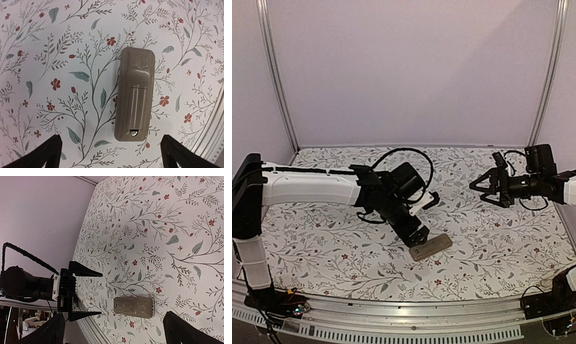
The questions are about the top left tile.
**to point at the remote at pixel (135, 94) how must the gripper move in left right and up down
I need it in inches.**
1.2 right; 0.4 up

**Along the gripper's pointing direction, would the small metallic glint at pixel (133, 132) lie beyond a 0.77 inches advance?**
yes

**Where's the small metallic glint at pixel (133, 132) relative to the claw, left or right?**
right

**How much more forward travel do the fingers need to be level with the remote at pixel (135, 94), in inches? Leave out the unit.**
2.6

